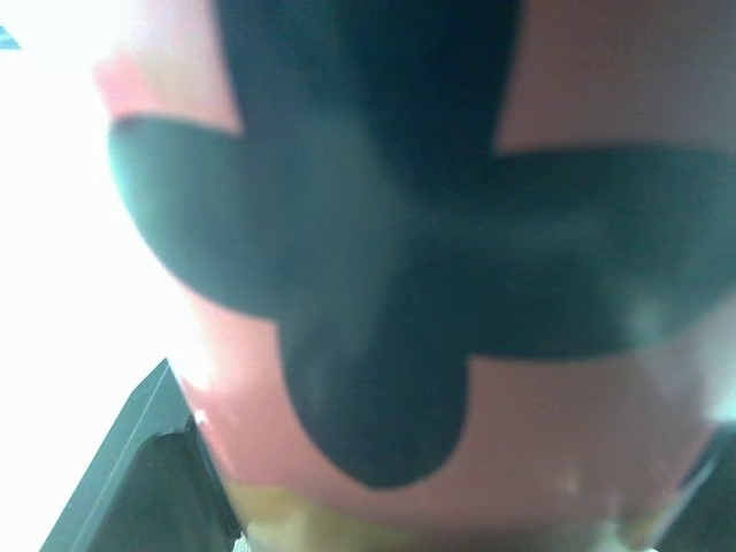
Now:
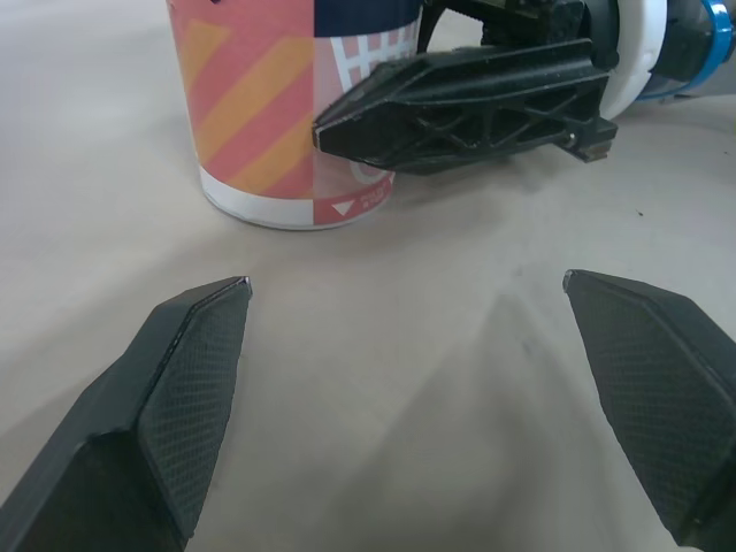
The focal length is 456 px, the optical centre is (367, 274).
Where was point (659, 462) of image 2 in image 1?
on the gripper
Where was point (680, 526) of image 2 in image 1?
on the gripper
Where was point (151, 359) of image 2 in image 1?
on the gripper
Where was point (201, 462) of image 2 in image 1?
on the gripper
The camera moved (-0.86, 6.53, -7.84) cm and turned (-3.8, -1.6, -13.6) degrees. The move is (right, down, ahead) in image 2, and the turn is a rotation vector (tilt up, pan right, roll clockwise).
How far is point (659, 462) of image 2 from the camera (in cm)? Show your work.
Same point in image 1: it moves with the camera, so can't triangulate
Depth by eye ≈ 7.0 cm
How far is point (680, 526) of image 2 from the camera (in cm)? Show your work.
Same point in image 1: it moves with the camera, so can't triangulate
Depth by eye ≈ 6.5 cm
